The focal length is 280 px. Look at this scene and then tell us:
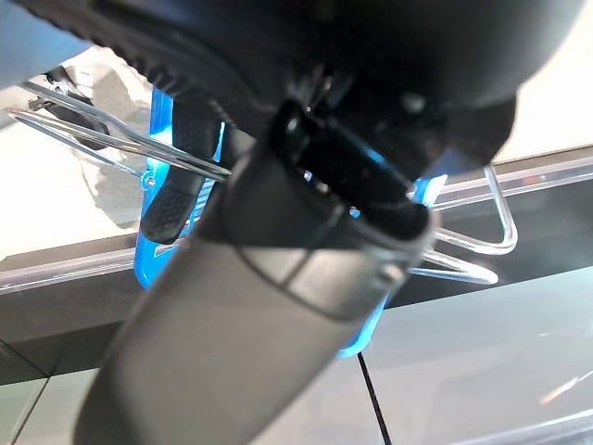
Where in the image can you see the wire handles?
(110, 139)

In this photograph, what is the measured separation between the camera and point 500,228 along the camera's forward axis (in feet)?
2.040

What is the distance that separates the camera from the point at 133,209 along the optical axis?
0.600 metres

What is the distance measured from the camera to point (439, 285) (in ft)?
2.350
